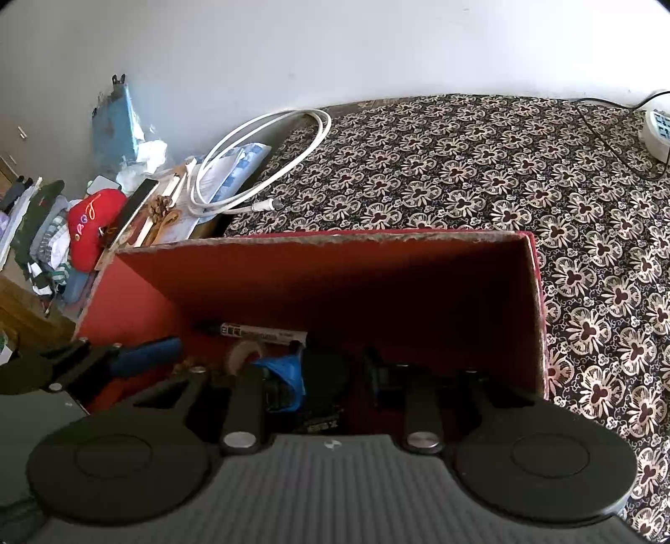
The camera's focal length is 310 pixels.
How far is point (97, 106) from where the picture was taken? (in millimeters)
About 587 millimeters from the camera.

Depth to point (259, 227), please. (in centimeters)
Approximately 37.2 centimeters.

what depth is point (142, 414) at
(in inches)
The depth is 2.2 inches.

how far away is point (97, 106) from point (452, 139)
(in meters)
~0.887 meters

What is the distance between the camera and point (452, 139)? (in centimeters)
Its depth is about 35.2 centimeters.

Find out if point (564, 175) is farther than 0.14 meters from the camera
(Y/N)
Y

